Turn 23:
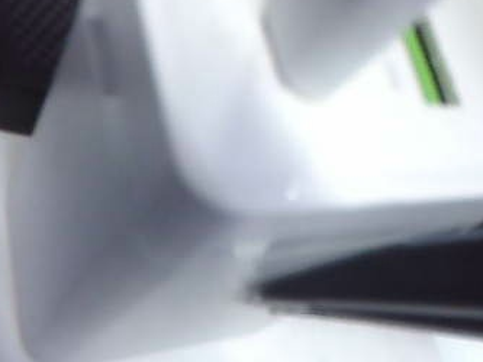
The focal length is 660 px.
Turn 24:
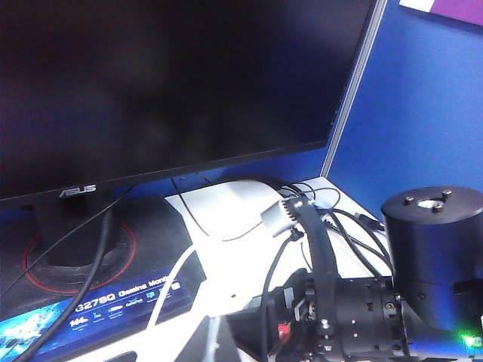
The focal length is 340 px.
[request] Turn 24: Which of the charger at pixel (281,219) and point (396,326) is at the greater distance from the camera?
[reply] the charger at pixel (281,219)
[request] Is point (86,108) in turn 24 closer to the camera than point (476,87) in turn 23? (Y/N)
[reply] N
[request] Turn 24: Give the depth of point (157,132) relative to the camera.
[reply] 0.325m
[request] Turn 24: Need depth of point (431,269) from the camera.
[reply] 0.201m
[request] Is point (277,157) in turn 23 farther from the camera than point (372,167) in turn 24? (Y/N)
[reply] N
